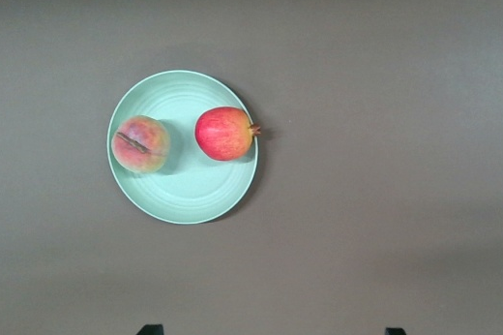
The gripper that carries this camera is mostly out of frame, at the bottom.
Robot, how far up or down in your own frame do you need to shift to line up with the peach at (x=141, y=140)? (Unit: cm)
9.7 cm up
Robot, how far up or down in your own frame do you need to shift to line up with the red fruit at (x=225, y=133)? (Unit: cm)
10.6 cm up
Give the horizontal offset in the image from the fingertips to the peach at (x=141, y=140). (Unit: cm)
20.9 cm left
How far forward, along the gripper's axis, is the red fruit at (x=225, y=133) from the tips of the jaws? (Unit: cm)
35.0 cm
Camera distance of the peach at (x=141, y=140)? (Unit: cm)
51.9 cm
